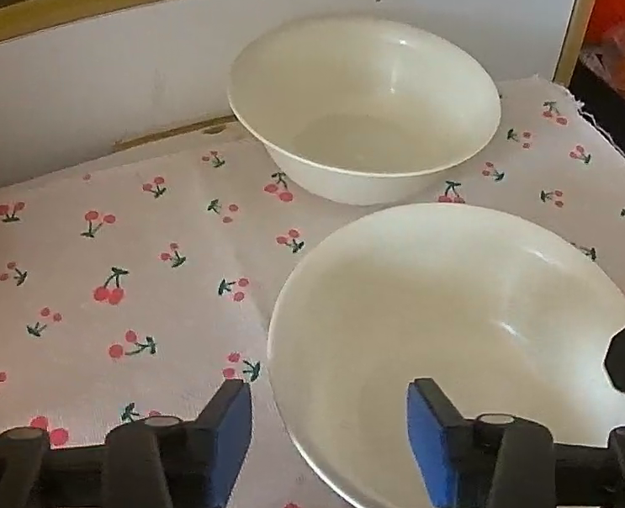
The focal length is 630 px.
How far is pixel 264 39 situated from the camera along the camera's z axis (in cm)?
27.5

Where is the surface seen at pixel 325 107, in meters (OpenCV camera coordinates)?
(0.006, -0.069, 0.288)

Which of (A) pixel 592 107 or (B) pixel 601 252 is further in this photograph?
(A) pixel 592 107

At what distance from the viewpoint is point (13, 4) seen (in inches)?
9.11

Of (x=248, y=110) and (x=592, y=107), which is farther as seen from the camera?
(x=592, y=107)

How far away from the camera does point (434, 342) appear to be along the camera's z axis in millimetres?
207

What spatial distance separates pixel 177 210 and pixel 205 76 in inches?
2.92

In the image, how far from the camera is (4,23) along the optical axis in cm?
23.4

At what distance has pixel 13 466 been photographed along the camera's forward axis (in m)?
0.080

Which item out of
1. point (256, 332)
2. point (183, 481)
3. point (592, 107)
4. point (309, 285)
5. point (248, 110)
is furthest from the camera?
point (592, 107)

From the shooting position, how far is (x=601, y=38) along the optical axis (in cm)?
52.1

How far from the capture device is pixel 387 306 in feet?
0.668

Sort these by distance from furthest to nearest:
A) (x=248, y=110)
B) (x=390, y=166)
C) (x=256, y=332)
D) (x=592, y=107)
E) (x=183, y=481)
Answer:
(x=592, y=107)
(x=390, y=166)
(x=248, y=110)
(x=256, y=332)
(x=183, y=481)

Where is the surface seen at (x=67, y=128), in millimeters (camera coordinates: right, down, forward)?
(-117, -60, 279)

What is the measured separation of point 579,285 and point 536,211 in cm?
8.5

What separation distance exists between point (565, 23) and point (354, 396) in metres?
0.302

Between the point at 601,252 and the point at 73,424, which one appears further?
the point at 601,252

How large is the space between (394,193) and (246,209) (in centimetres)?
6.4

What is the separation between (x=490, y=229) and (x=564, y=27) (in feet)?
0.783

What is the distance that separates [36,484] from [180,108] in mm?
244

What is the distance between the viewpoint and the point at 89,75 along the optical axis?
10.52 inches

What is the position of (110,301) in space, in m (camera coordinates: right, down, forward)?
(-0.077, 0.018, 0.229)

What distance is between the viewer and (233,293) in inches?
9.21
